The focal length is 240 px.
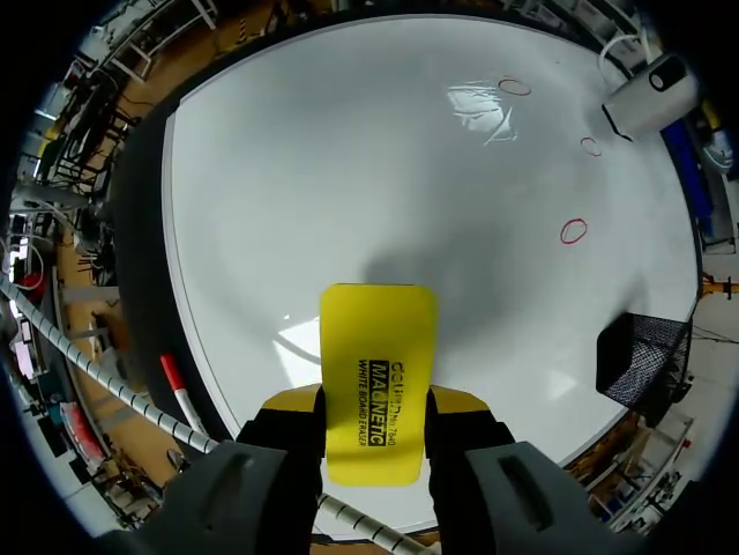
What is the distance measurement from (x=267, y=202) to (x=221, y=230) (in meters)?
0.047

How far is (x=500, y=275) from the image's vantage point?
0.533 ft

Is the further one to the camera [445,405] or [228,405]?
[228,405]

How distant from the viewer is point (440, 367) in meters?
0.164

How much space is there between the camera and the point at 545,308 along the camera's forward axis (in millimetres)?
162

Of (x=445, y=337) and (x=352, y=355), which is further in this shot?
(x=445, y=337)

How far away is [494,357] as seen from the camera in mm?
163

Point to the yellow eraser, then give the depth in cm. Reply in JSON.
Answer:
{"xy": [378, 330], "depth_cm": 9.1}

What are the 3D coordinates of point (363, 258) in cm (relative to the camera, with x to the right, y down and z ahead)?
(-0.9, -1.7, 16.4)

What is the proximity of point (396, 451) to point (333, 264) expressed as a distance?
12.2 cm

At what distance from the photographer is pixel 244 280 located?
16.6cm

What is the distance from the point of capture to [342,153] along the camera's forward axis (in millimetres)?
163

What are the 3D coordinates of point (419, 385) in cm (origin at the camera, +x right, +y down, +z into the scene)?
(1.7, 4.0, 8.9)

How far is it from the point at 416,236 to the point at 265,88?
8.27 inches

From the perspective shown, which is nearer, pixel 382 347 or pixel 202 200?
pixel 382 347

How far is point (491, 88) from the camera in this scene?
15.8 centimetres

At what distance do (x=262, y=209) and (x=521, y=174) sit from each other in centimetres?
20.9

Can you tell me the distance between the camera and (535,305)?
162mm
